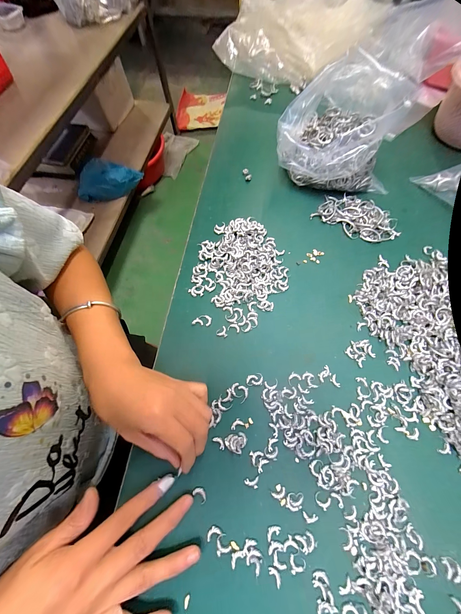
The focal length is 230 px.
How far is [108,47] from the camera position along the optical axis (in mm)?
772

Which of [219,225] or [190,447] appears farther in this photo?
[219,225]

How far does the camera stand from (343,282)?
1.031ft

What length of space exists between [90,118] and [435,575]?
1.807 metres

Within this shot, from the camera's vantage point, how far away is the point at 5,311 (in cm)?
18.1

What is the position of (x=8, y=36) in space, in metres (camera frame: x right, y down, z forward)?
(-0.904, -1.100, 0.952)

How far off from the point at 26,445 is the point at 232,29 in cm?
74.8

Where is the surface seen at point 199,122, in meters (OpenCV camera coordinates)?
(-0.198, -1.186, 1.501)

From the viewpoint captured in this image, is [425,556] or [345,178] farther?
[345,178]

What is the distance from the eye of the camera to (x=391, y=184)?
376 mm

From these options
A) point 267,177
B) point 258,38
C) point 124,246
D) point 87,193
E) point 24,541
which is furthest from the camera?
point 124,246

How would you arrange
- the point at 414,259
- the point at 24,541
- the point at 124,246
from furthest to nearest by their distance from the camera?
the point at 124,246, the point at 414,259, the point at 24,541

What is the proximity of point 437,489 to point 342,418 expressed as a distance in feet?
0.335

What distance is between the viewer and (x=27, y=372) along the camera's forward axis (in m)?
0.170

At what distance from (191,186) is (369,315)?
132.6cm

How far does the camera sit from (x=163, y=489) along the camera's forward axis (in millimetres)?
213

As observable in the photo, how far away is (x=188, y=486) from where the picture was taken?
0.733 feet

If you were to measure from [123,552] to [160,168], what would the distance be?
155.1cm

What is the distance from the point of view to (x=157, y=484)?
214 mm

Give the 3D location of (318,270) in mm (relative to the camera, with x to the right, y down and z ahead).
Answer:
(122, -50, 321)

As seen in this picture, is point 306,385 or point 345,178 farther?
point 345,178

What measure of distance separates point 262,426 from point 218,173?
1.276 ft

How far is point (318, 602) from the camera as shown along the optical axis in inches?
7.55
